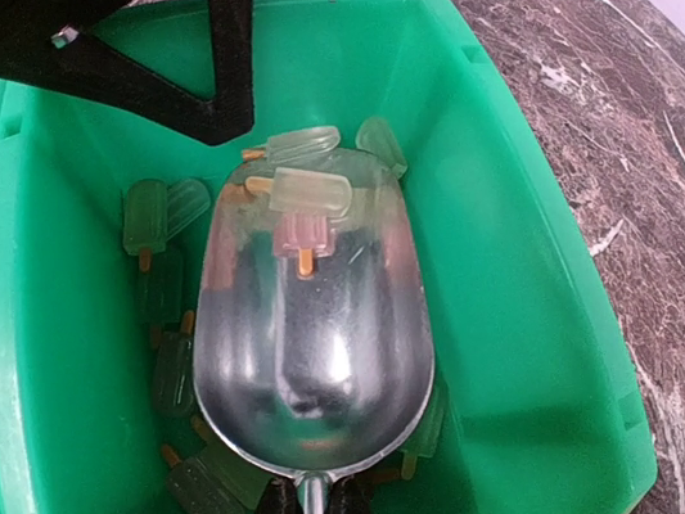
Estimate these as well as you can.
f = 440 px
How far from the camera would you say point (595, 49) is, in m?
Estimated at 0.252 m.

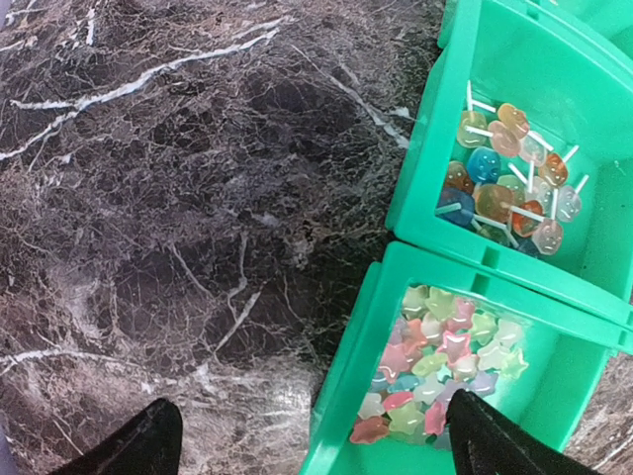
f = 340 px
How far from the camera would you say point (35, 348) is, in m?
Estimated at 0.189 m.

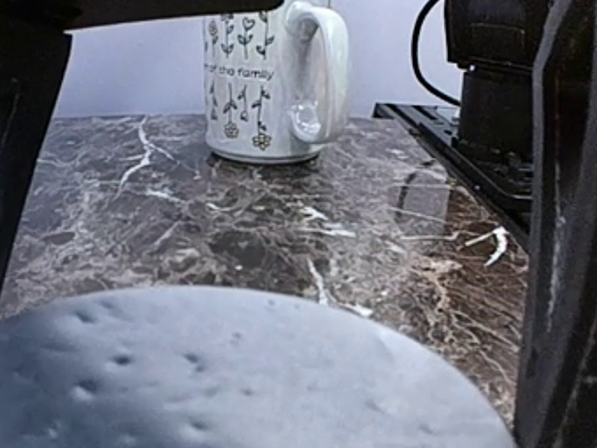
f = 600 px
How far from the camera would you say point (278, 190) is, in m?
Estimated at 0.363 m.

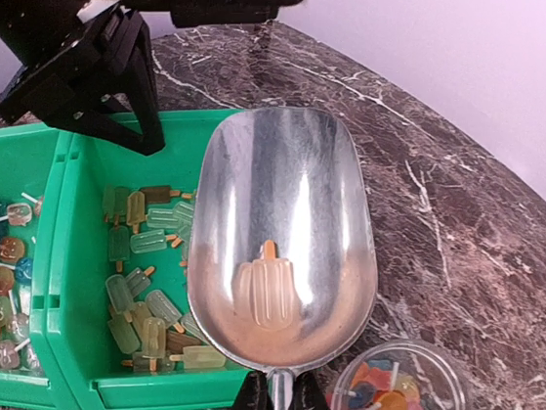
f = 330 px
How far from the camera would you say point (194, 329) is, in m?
Estimated at 0.209 m.

